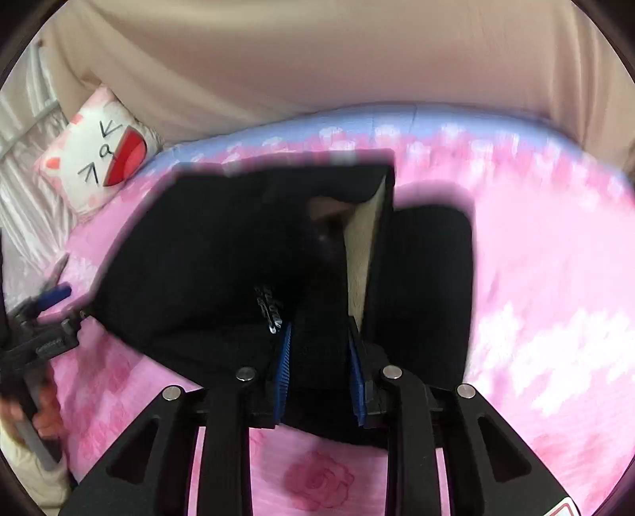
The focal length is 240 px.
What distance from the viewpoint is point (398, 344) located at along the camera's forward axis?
0.379ft

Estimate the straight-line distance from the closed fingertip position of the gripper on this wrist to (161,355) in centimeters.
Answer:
12.5

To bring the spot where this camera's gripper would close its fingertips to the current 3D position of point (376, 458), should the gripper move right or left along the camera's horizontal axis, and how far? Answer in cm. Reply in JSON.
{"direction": "right", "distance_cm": 2.7}

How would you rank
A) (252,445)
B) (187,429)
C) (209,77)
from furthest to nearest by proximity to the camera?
(209,77) → (252,445) → (187,429)

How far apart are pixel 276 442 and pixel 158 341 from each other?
11.8cm

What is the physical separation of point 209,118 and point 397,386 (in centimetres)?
60.5

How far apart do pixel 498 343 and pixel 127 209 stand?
59.5cm

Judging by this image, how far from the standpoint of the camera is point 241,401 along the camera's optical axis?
0.06 m

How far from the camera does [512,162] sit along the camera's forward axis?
0.21m

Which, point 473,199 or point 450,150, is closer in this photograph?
point 473,199

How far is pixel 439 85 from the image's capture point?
274 millimetres

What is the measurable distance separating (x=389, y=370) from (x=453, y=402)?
0.083 ft

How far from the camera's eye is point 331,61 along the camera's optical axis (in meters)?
0.27

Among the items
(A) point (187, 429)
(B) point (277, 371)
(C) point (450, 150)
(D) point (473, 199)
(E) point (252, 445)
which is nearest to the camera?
(A) point (187, 429)

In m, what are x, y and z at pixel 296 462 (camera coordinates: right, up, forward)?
(-0.012, -0.101, 0.095)

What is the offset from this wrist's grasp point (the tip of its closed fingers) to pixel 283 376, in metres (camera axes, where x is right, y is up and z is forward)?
(-0.014, -0.004, -0.047)

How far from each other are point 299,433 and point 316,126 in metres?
0.42

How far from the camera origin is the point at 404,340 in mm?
116

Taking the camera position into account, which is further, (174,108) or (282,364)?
(174,108)

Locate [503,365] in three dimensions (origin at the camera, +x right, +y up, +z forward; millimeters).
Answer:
(100, -54, 96)

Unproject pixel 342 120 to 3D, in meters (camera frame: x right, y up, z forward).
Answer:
(0.040, 0.244, 0.361)

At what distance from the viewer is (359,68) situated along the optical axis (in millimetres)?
277

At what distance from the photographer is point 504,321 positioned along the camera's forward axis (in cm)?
11.0

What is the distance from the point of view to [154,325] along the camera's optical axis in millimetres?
159

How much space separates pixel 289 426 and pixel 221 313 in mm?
85

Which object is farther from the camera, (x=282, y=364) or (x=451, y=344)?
(x=451, y=344)

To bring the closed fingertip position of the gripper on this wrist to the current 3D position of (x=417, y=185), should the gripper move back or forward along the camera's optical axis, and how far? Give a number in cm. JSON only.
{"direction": "forward", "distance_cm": 8.3}
